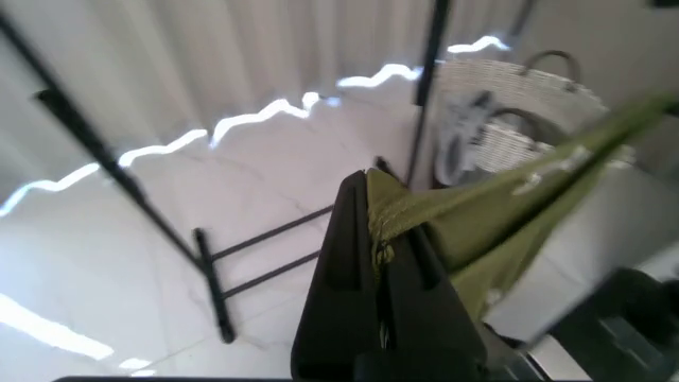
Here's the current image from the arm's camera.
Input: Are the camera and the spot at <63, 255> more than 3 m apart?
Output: no
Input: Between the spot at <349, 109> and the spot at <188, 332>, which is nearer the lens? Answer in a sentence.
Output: Depth-wise, of the spot at <188, 332> and the spot at <349, 109>, the nearer is the spot at <188, 332>.
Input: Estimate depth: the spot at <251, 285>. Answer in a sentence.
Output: Judging by eye, the spot at <251, 285> is 1.078 m from the camera.
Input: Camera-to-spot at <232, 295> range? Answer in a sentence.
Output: The camera is separated from the spot at <232, 295> by 1.060 m.
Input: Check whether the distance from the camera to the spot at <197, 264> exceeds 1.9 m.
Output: no
